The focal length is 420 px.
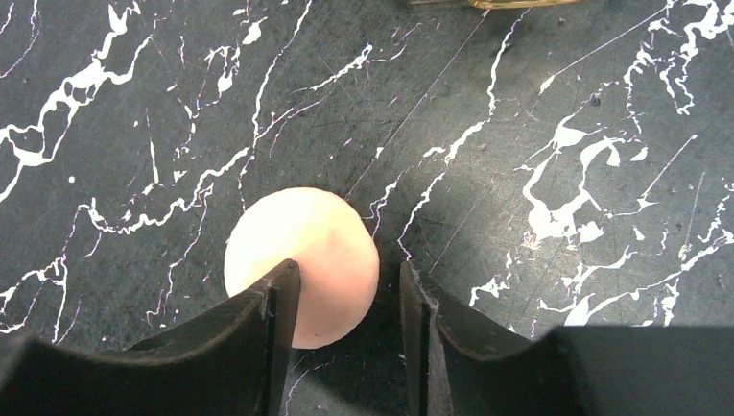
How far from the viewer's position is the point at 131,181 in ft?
0.575

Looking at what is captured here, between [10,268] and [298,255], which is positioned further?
[10,268]

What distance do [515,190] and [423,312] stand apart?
7.3 cm

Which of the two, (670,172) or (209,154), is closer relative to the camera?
(670,172)

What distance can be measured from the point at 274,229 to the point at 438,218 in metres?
0.059

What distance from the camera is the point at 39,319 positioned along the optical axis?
183mm

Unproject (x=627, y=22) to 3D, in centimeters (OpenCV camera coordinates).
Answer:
(8.8, -6.3, 14.1)

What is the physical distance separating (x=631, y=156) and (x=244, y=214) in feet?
0.468

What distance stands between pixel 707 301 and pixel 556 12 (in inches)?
4.33

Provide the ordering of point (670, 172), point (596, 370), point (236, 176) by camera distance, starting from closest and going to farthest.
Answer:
point (596, 370) < point (670, 172) < point (236, 176)

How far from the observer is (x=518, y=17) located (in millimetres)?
148

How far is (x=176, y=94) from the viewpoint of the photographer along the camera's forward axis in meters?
0.172

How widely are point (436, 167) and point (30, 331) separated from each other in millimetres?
192

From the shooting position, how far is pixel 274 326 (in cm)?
10.3

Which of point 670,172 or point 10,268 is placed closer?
point 670,172

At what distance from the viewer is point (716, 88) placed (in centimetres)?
13.6

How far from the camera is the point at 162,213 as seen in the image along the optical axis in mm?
172

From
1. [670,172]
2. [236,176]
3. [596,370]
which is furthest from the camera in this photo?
[236,176]

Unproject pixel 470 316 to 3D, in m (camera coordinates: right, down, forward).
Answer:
(0.023, 0.024, 0.091)

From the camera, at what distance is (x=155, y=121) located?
0.570ft

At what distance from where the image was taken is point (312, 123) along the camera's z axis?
0.529 feet

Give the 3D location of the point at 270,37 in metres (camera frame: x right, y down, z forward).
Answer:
(-0.038, -0.067, 0.165)

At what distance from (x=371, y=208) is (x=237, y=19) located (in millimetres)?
93
